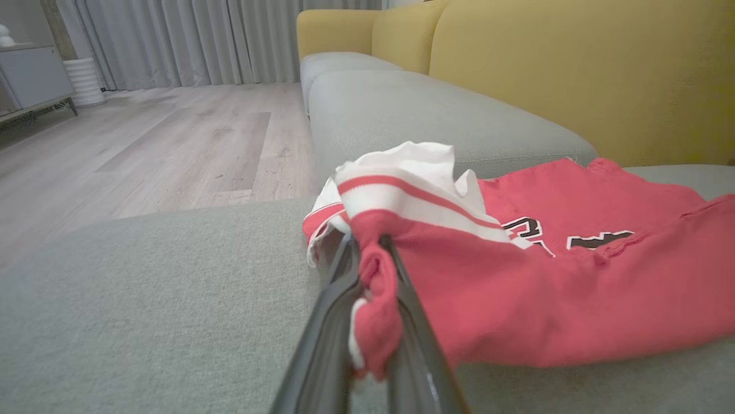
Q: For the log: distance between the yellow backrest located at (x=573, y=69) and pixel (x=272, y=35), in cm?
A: 310.3
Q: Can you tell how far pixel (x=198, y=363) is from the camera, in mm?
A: 146
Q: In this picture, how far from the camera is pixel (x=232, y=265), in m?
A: 0.212
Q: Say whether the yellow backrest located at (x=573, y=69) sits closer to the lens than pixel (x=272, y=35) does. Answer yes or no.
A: yes
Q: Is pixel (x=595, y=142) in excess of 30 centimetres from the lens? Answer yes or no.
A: yes
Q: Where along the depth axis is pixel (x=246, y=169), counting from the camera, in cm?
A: 122.9
